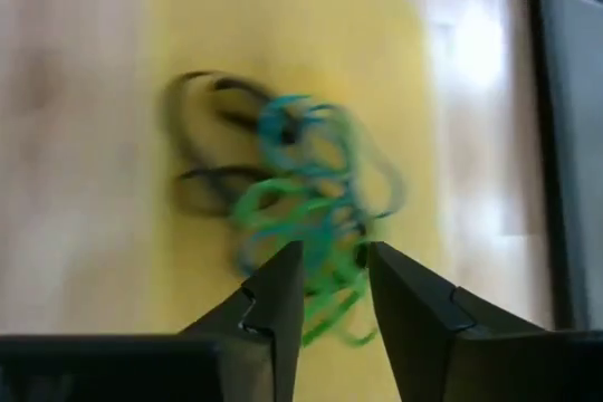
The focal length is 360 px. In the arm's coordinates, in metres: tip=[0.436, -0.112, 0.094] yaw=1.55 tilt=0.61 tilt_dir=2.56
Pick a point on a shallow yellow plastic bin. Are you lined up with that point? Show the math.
Shallow yellow plastic bin: pixel (338, 50)
Where the gripper would land if it went straight down: (266, 256)
Offset right in the image ~ 0.043 m
Offset up in the image ~ 0.132 m
Image right, in the arm's axes = (cos(yaw), sin(yaw)) = (cos(1.55), sin(1.55)) = (0.021, 1.000)
Image up, in the arm's axes = (-sin(yaw), cos(yaw)) = (-1.000, 0.021)
Move = offset right * image right + offset up * image up = 0.043 * (0.021, 1.000) + 0.132 * (-1.000, 0.021) = (-0.131, 0.046) m
Goal = tip + move = (0.436, -0.112) + (-0.131, 0.046) = (0.305, -0.066) m
Distance to move = sqrt((-0.131)**2 + 0.046**2) = 0.139 m
Lined up (within 0.02 m)? 0.139 >= 0.02, so no
